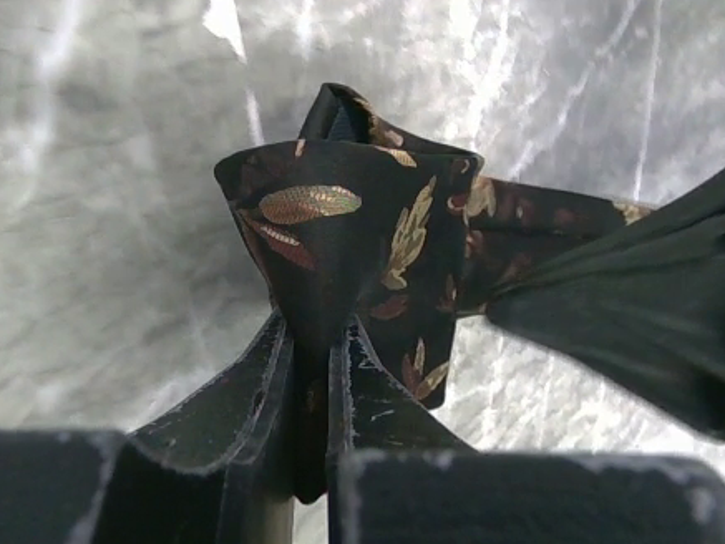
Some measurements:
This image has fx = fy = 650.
Give an estimate of the distance between pixel (x=19, y=194) and pixel (x=234, y=10). Report lengths in centimeters. Roughly is fine. Straight line: 8 centimetres.
Which of these is closer to the viewer: pixel (x=322, y=32) or pixel (x=118, y=136)? Pixel (x=118, y=136) is closest.
How far off is pixel (x=234, y=10) from whoever took this picture? Report lengths in centimeters. Roughly is fine. Somewhere near 20 centimetres.
Give the 3D distance separating pixel (x=611, y=282) and pixel (x=118, y=136). Report lengths in centimeters. Roughly is fine. Roughly 15 centimetres.
How much more remote from the camera is pixel (x=573, y=206) than pixel (x=158, y=239)? Report lengths in centimeters. Roughly is fine. It's 7 centimetres farther away.
